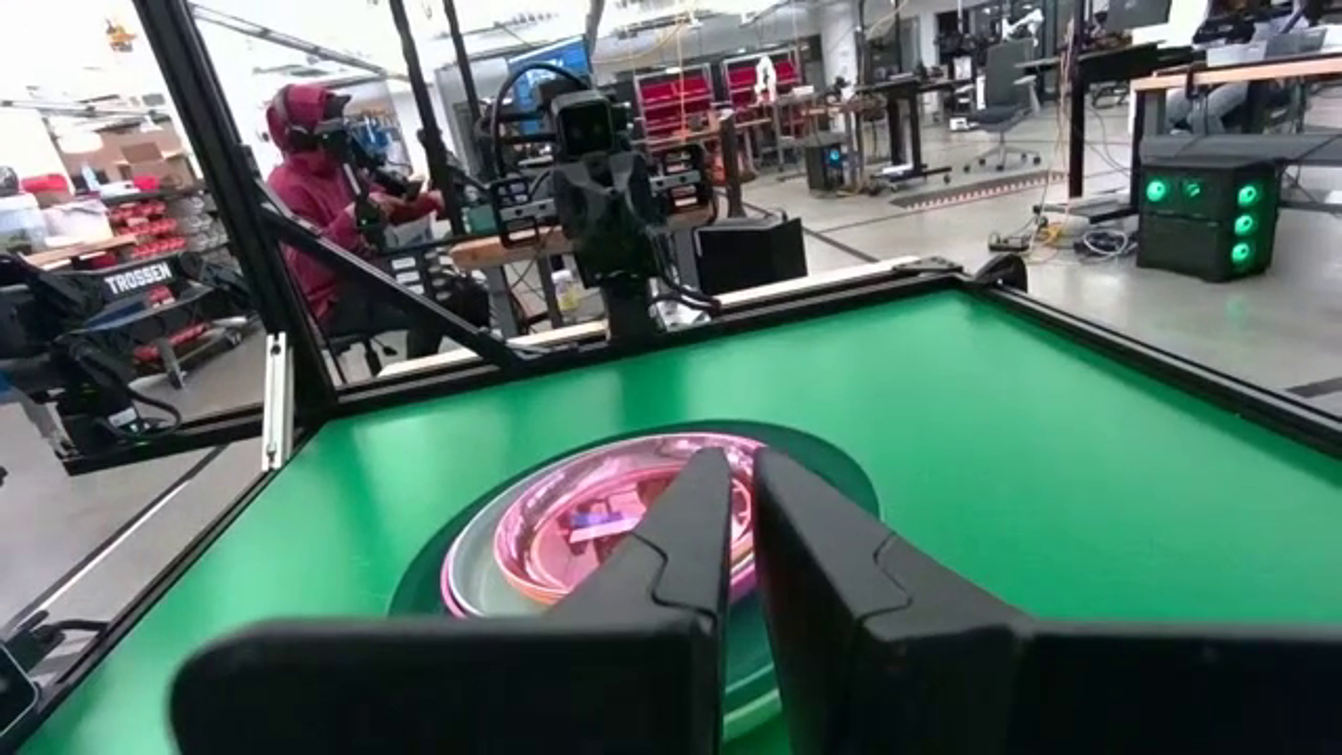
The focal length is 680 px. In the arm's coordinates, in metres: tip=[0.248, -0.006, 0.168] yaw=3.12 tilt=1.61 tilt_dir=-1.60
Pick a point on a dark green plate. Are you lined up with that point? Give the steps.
Dark green plate: pixel (751, 691)
Going straight down, the gripper lands: below the picture
Error right in the picture ≈ -0.006 m
Error up in the picture ≈ 0.108 m
Picture right, in the arm's axes = (cos(yaw), sin(yaw)) = (cos(3.12), sin(3.12)) = (-1.000, 0.022)
Picture up, in the arm's axes = (-sin(yaw), cos(yaw)) = (-0.022, -1.000)
Move = error right × picture right + error up × picture up = -0.006 × (-1.000, 0.022) + 0.108 × (-0.022, -1.000) = (0.004, -0.108) m
New position = tip + move = (0.248, -0.006) + (0.004, -0.108) = (0.252, -0.114) m
Distance to move = √(0.004² + (-0.108)²) = 0.108 m
Lined up (within 0.02 m)? 0.108 ≥ 0.02, so no
